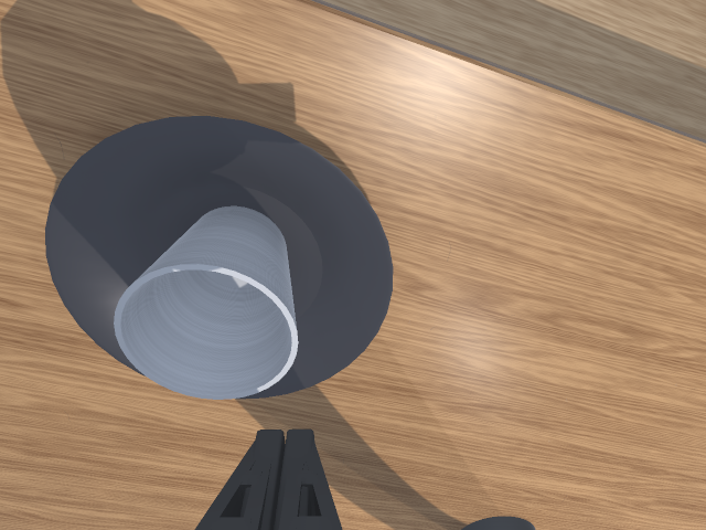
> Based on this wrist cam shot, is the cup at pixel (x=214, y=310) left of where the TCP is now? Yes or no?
yes
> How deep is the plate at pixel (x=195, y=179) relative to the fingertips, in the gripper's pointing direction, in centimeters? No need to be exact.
around 17 cm
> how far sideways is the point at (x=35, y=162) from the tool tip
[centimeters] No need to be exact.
left by 16 cm
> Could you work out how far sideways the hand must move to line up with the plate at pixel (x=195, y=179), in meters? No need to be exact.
left by 0.07 m
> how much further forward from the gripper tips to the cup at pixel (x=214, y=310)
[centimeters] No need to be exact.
around 15 cm
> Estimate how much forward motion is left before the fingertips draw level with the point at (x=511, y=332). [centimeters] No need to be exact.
around 18 cm
